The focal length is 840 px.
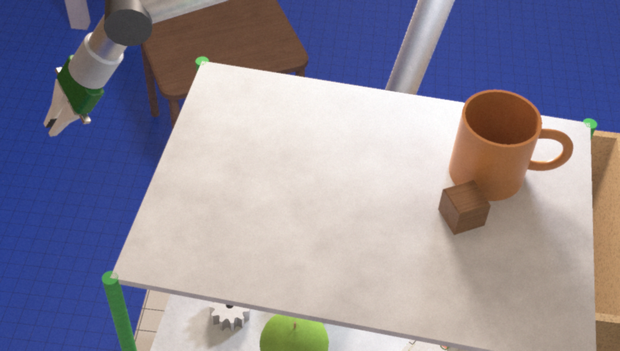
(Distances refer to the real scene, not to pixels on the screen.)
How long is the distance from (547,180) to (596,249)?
0.693m

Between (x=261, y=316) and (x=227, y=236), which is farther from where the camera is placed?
(x=261, y=316)

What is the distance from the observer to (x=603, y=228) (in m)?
1.434

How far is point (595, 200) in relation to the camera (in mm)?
1504

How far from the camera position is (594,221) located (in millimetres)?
1492

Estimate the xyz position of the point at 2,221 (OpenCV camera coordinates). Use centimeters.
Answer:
(-94.4, 14.0, 258.0)

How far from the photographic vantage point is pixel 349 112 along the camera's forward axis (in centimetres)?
88.6

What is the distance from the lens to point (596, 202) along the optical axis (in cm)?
149.3

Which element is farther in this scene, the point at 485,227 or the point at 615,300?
the point at 615,300

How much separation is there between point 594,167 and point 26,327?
1614mm

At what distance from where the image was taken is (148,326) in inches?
55.41

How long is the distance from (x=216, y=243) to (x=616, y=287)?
0.803m

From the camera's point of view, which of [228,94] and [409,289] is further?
[228,94]

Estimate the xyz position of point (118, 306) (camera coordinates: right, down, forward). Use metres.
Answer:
(-0.174, 0.120, 0.767)

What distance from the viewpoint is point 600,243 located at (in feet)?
4.725

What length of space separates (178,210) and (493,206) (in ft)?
0.989

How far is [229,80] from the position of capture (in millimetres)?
912

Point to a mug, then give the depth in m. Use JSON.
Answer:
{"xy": [504, 127], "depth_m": 0.832}

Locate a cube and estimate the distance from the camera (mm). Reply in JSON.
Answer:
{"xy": [463, 207], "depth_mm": 765}
